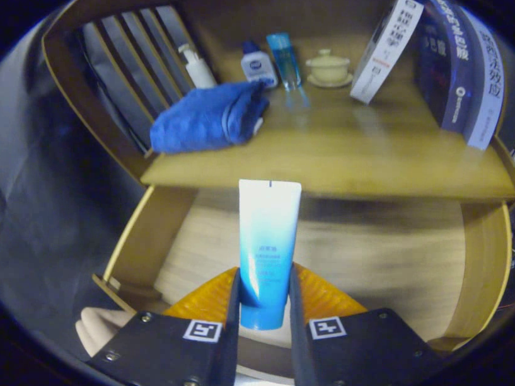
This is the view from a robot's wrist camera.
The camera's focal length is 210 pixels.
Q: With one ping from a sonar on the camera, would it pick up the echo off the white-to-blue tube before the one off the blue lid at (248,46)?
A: yes
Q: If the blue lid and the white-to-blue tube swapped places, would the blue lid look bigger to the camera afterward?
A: yes
